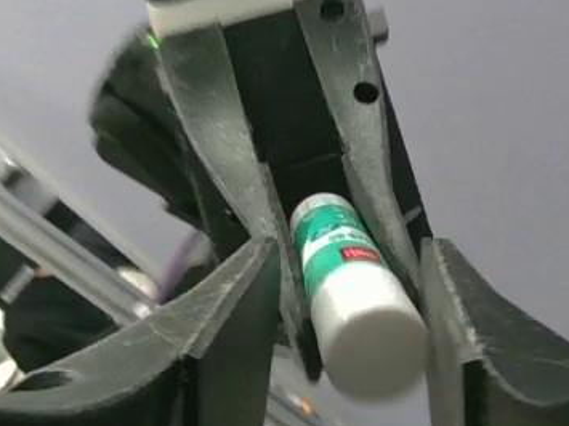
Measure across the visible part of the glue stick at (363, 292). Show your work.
Real span ~ 2.0 cm
Edges: (311, 307), (399, 283)
Apparent span = sqrt((399 - 311)**2 + (307 - 283)**2) = 91 px
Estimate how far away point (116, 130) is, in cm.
30.6
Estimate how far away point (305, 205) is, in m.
0.185
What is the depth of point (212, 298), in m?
0.105
